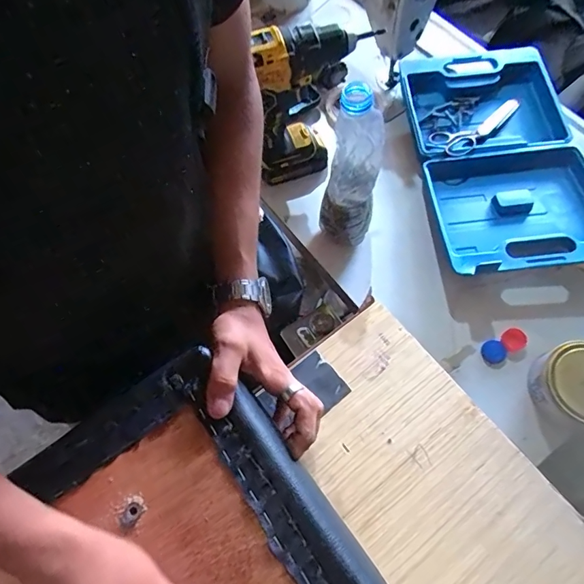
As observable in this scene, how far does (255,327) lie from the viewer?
15.51 inches

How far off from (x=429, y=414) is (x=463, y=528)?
0.360ft

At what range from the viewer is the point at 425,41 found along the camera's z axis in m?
0.823

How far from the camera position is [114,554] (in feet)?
0.875

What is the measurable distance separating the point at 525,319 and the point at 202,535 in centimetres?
49.9

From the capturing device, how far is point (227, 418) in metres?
0.347

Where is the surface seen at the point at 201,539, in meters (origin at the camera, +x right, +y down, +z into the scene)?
(-0.068, 0.185, 0.317)

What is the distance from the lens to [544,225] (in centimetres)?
63.5

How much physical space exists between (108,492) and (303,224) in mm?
446

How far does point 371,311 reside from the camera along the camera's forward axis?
510mm

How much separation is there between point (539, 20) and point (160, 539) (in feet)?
4.220

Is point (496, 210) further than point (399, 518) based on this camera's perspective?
Yes

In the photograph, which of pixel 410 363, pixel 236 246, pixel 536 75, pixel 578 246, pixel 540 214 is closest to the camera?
pixel 236 246

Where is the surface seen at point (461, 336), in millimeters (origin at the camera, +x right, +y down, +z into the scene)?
(233, 61, 583)

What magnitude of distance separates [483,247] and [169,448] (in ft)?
1.630

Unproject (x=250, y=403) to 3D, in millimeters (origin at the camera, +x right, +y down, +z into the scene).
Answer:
(-35, 95, 361)

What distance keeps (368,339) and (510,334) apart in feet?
0.749

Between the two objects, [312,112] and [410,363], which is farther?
[312,112]

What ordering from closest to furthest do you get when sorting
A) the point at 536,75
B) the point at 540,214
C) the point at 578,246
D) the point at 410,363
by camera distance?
1. the point at 410,363
2. the point at 578,246
3. the point at 540,214
4. the point at 536,75

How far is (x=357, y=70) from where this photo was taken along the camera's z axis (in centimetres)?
77.4

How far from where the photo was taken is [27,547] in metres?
0.263

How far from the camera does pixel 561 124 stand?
27.54 inches

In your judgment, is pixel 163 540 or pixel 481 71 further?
pixel 481 71
